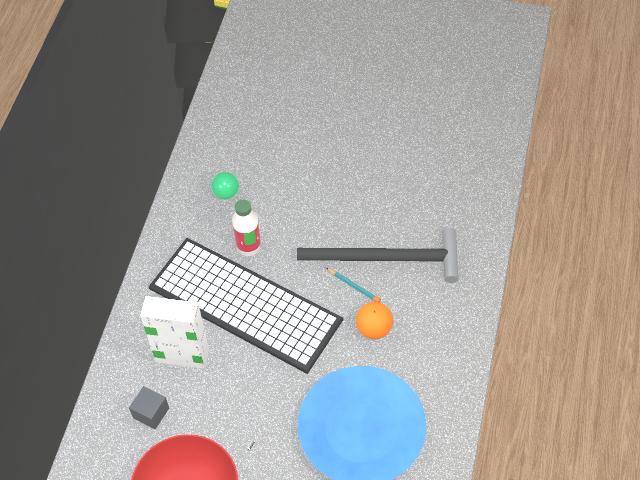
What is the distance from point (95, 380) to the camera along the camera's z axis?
2015 mm

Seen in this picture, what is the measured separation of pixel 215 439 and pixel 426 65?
96.4 centimetres

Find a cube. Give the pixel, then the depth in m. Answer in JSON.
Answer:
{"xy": [149, 407], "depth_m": 1.932}

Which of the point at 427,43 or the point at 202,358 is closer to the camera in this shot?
the point at 202,358

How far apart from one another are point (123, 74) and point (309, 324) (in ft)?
3.054

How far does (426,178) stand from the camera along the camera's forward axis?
88.24 inches

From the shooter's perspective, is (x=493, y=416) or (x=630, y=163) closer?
(x=493, y=416)

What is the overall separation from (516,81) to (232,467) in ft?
3.466

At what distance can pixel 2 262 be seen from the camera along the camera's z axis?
2163 mm

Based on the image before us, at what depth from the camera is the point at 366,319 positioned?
2.002m

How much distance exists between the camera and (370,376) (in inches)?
78.35

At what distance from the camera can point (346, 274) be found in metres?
2.124

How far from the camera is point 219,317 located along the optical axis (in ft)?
6.759

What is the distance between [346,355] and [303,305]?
127mm

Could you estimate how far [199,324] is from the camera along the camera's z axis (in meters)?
1.925

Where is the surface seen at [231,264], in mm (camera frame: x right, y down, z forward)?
(-172, 47, 2122)

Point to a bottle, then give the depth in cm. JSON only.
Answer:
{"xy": [246, 228], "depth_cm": 206.9}

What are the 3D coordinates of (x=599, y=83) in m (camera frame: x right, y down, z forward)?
(0.885, -0.495, 3.465)

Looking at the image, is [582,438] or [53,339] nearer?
[53,339]
